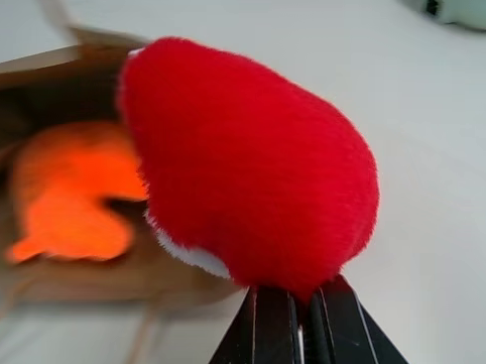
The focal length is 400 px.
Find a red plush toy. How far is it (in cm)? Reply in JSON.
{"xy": [258, 173], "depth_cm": 8.1}
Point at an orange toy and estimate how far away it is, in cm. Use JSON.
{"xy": [77, 165], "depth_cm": 25.1}
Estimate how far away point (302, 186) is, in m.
0.080
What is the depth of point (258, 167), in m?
0.081
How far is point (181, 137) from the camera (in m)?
0.088
